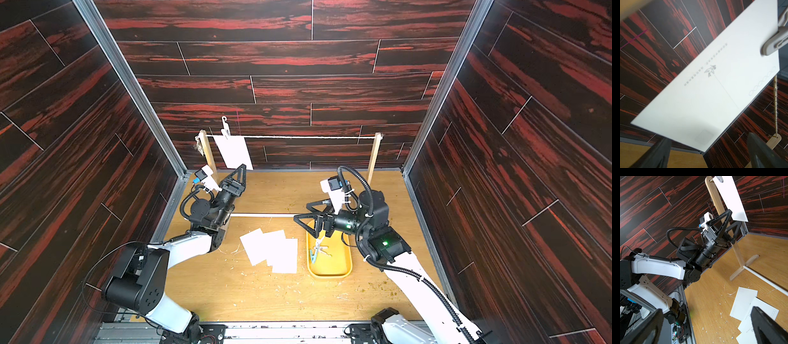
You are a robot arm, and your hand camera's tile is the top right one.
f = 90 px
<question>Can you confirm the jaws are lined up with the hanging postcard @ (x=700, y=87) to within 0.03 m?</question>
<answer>no</answer>
